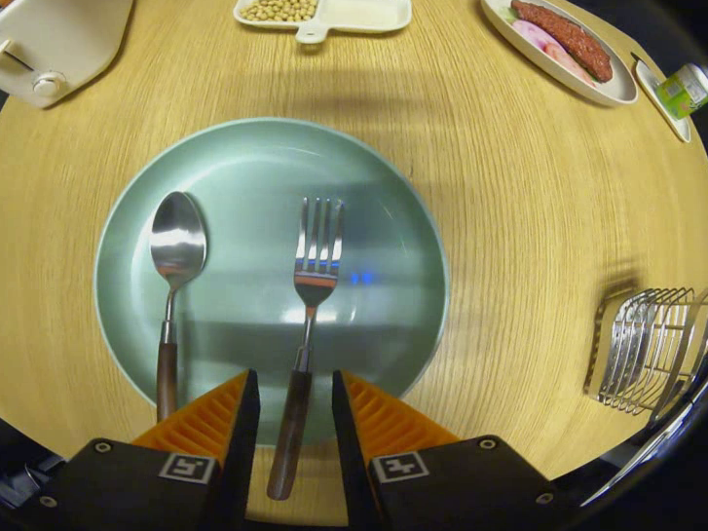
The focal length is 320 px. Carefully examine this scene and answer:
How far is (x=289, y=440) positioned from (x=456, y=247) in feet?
0.520

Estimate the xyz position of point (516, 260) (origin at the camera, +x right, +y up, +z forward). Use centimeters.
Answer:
(11.0, 0.2, 19.6)

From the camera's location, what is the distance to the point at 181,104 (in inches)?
7.29

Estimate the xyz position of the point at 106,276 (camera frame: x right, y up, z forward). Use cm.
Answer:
(-14.5, -1.0, 14.8)

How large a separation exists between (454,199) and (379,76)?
0.117m

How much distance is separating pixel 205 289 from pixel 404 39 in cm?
27.0

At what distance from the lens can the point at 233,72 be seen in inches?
7.47

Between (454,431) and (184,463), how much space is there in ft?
0.625

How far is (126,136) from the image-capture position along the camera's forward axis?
0.590ft

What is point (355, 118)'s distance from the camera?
0.635 ft

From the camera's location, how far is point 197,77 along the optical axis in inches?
7.38

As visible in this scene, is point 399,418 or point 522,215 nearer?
point 399,418

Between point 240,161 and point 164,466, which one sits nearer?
point 164,466

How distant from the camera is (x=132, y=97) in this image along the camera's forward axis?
0.596 feet

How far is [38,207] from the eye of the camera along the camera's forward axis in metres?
0.169

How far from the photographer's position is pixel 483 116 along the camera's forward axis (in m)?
0.199

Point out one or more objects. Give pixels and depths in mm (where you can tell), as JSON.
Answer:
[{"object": "fork", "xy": [316, 275], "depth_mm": 175}, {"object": "small green-labelled bottle", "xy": [685, 89]}, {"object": "white toaster", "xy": [50, 29]}, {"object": "wire cutlery holder", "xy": [652, 346]}, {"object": "spoon", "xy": [177, 249], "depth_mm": 165}]

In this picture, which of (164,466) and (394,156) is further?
(394,156)
